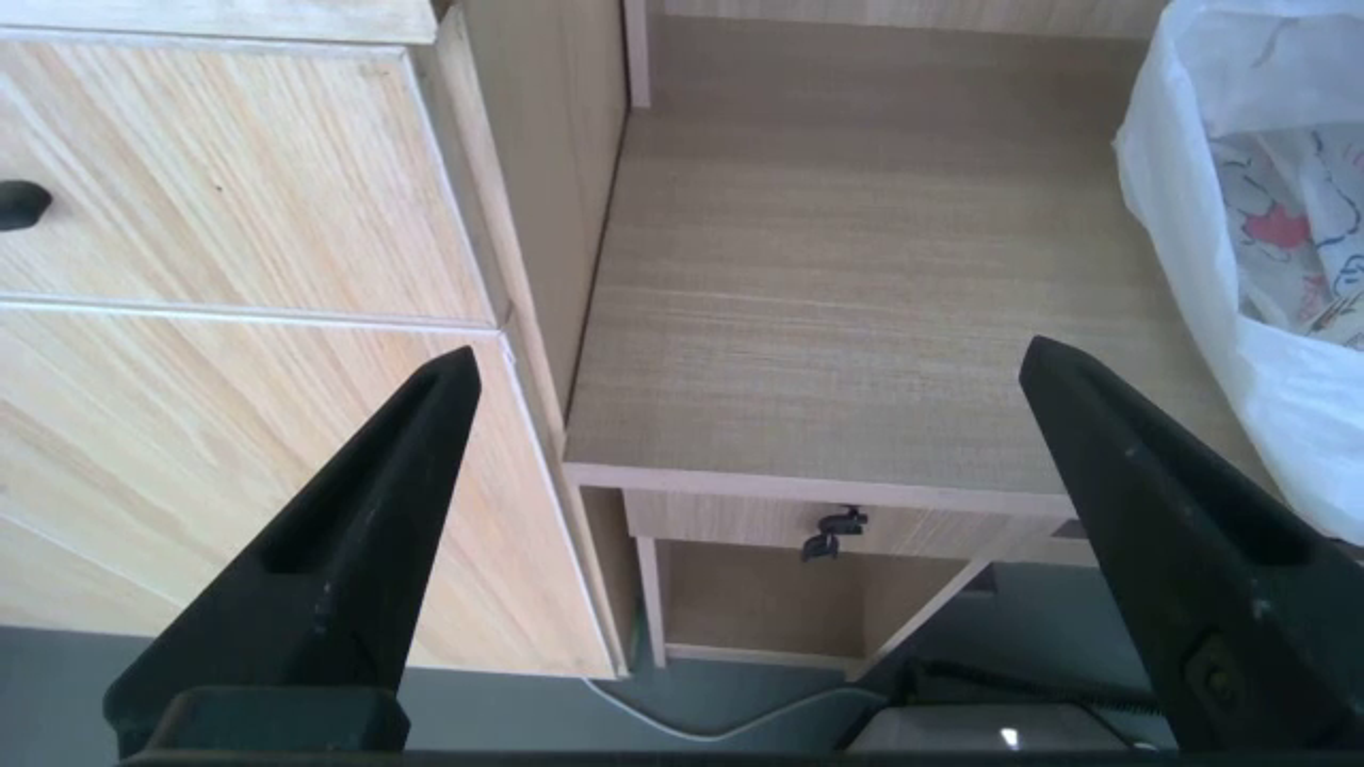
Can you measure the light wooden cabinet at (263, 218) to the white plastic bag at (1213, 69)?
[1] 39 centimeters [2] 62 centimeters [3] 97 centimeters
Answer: 2
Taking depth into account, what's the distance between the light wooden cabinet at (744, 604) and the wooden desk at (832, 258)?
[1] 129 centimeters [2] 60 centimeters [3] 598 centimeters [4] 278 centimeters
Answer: 2
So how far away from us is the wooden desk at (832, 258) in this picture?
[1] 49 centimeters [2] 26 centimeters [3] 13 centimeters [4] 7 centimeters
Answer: 1
